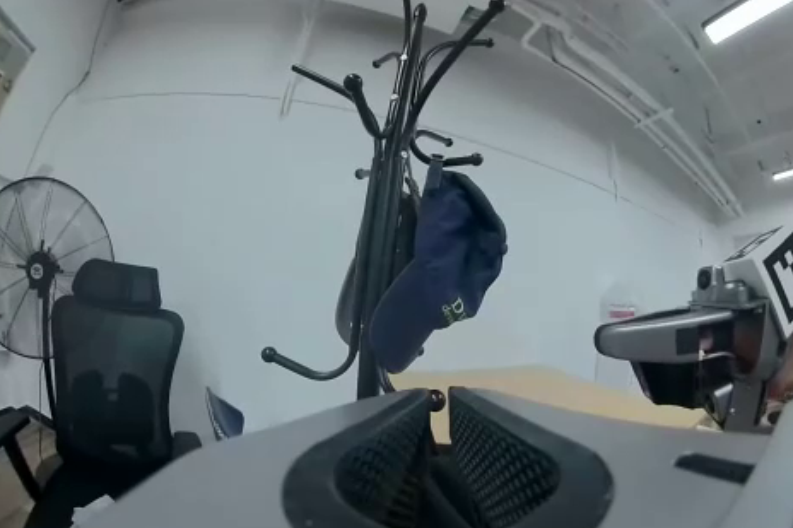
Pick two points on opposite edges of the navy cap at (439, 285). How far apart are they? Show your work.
Physical span ≈ 25.9 cm
Edge pixels: (406, 368), (479, 190)
Apparent span = √((479 − 406)² + (368 − 190)²) = 192 px
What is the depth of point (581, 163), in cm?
180.2
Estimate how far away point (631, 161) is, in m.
2.07
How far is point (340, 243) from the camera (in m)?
1.19
